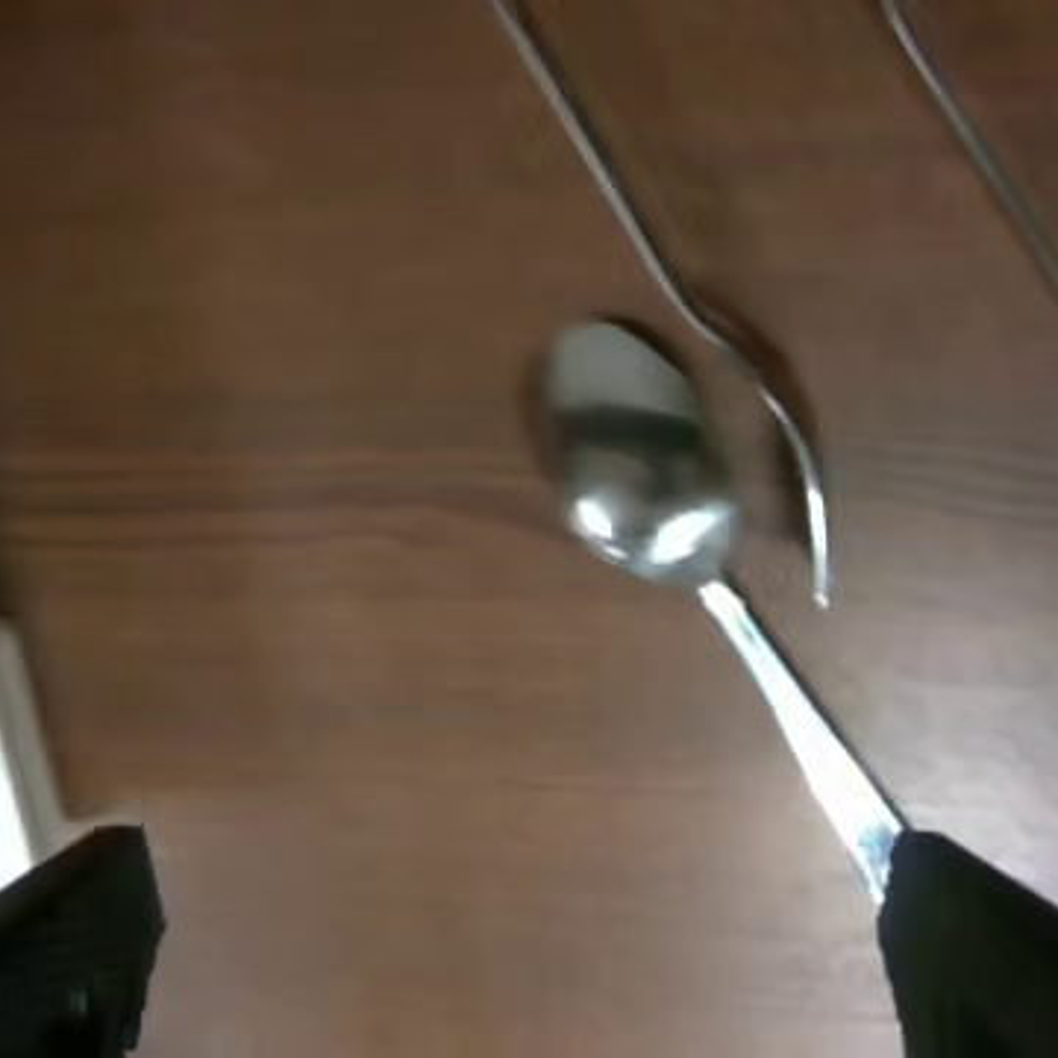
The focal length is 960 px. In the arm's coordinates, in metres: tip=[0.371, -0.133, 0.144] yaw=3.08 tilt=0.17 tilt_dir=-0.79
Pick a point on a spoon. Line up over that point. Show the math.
Spoon: at (630, 454)
Where the gripper would land: (591, 474)
Gap right in the picture ~ 0.010 m
Gap up in the picture ~ 0.006 m
Picture right, in the arm's axes = (cos(yaw), sin(yaw)) = (cos(3.08), sin(3.08)) = (-0.998, 0.062)
Picture up, in the arm's axes = (-sin(yaw), cos(yaw)) = (-0.062, -0.998)
Move = gap right * picture right + gap up * picture up = 0.010 * (-0.998, 0.062) + 0.006 * (-0.062, -0.998) = (-0.010, -0.005) m
Target = tip + move = (0.371, -0.133) + (-0.010, -0.005) = (0.361, -0.138) m
Distance to move = sqrt((-0.010)**2 + (-0.005)**2) = 0.011 m
Already lined up (within 0.02 m)? 0.011 < 0.02, so yes
